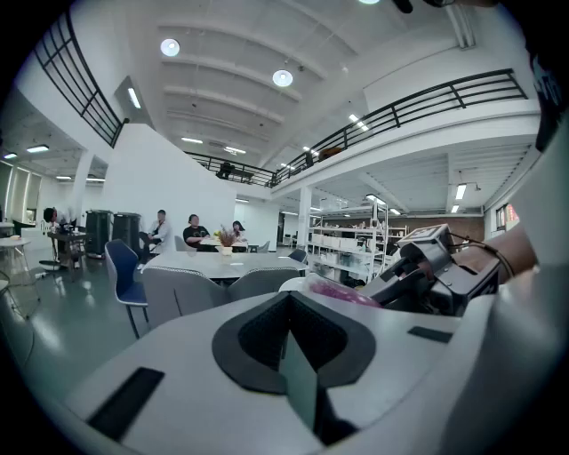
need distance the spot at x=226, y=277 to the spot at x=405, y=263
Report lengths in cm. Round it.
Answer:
82
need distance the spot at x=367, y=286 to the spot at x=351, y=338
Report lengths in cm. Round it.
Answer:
14
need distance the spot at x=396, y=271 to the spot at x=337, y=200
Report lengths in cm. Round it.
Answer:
298
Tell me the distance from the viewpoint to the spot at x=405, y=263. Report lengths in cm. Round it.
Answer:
14
